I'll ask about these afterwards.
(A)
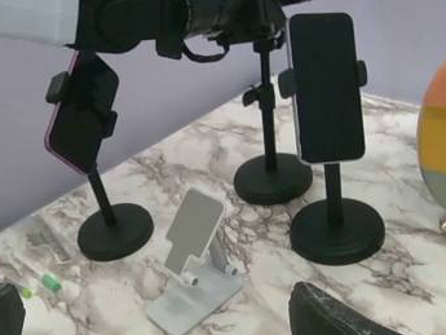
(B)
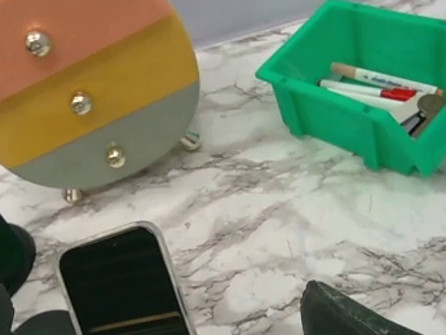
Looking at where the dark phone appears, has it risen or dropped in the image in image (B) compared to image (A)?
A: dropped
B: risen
A
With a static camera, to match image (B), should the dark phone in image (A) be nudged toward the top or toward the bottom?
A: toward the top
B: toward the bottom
B
